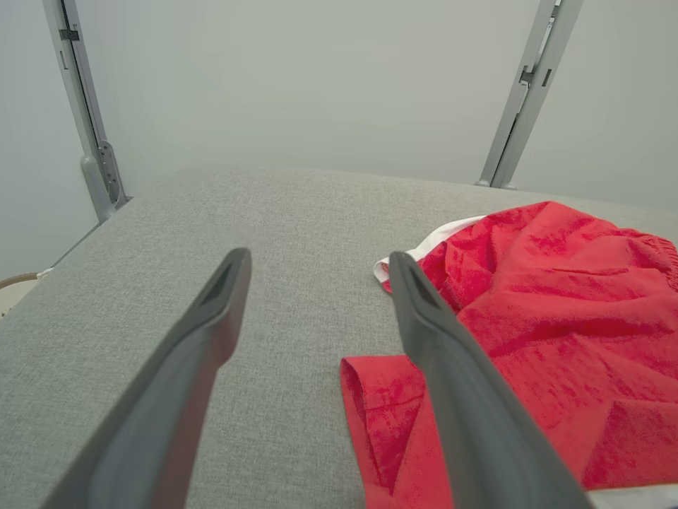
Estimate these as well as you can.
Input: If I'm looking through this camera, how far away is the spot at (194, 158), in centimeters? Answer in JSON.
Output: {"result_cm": 85.8}
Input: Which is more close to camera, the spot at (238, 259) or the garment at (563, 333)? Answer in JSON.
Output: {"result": "spot at (238, 259)"}
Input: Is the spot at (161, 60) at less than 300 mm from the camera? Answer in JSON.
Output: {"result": false}
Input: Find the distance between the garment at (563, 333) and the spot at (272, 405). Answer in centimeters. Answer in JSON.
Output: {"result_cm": 18.3}
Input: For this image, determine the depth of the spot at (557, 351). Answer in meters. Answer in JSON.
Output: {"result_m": 0.217}
